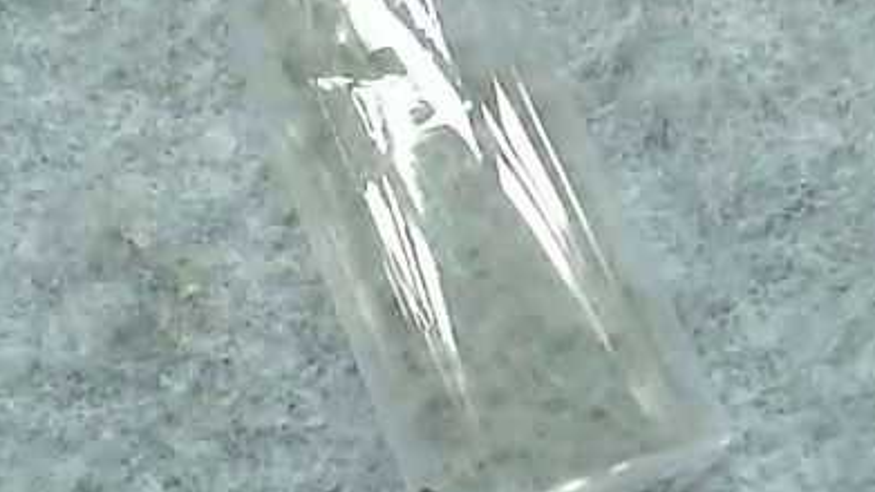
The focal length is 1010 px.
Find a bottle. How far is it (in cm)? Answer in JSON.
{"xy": [538, 385], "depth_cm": 15.7}
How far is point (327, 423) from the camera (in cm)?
15.9
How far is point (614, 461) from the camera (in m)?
0.154
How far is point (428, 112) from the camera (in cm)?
16.8
